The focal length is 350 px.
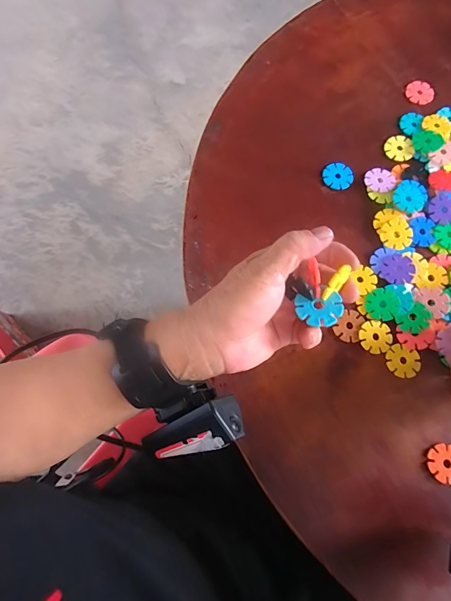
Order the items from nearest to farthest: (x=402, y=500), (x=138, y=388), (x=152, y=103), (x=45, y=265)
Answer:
(x=138, y=388)
(x=402, y=500)
(x=45, y=265)
(x=152, y=103)

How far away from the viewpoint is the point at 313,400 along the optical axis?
1.040 feet

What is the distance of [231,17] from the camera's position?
118.1 centimetres

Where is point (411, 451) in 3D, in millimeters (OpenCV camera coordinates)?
(165, 134, 307)

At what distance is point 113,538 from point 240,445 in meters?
0.118

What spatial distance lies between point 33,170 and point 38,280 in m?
0.330

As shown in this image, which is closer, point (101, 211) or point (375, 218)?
point (375, 218)

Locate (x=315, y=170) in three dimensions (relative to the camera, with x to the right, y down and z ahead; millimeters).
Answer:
(99, -143, 381)

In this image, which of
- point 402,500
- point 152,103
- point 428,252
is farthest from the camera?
point 152,103

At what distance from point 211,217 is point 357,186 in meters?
0.162

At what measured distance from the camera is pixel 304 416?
31.3 cm

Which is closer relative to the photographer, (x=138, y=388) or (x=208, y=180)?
(x=138, y=388)

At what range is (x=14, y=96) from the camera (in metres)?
1.042

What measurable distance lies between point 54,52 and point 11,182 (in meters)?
0.460

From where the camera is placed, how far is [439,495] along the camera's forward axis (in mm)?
298

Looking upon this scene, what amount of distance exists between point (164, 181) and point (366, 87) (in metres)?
0.673

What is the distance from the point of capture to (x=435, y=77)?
414 millimetres

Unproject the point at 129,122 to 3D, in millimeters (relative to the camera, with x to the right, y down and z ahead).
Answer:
(-279, -521, 1013)

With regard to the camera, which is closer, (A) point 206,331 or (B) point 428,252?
(A) point 206,331

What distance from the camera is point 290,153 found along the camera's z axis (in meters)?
0.388

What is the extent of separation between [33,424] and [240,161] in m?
0.319

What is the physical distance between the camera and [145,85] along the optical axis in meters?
1.051

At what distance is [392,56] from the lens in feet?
1.382
